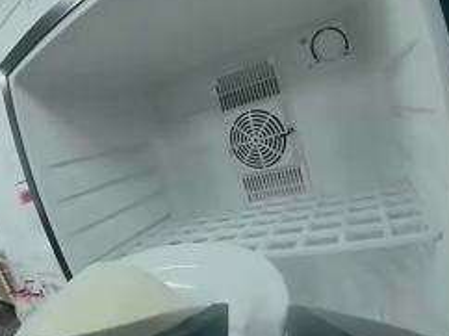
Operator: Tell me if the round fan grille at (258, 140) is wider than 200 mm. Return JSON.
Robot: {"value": false}
